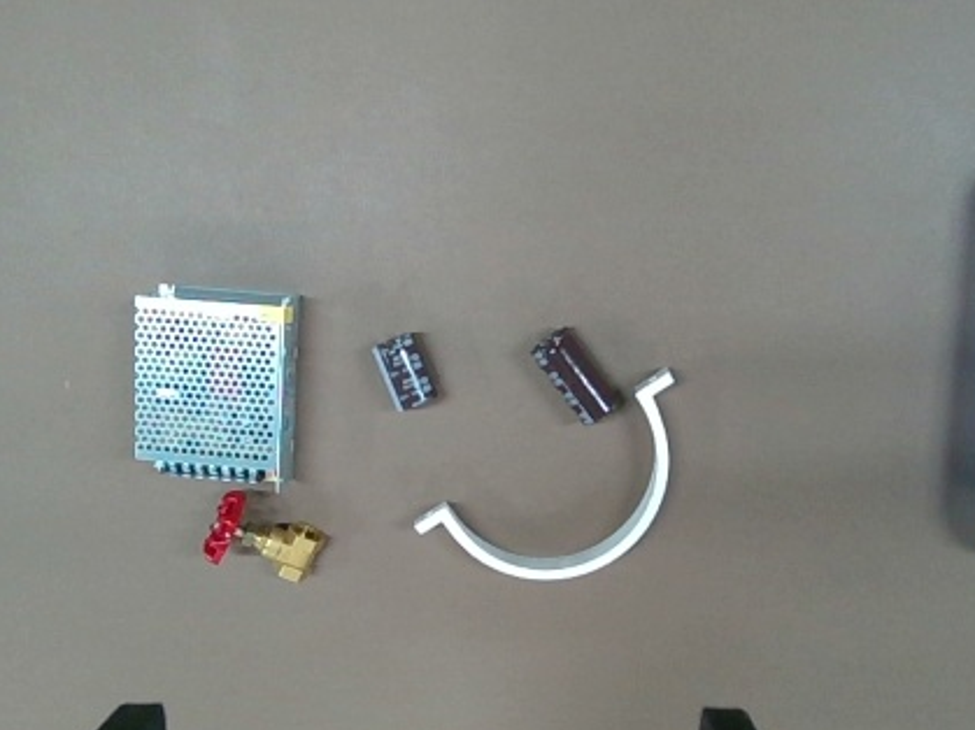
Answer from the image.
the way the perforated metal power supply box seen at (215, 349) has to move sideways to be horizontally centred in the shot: right.
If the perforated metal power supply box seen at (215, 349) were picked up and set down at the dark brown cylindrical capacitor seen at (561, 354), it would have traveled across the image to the right.
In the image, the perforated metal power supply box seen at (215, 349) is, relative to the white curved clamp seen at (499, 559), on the left.
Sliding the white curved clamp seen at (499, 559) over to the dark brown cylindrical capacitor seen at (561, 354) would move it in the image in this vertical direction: up.
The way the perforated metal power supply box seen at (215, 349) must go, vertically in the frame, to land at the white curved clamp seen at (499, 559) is down.
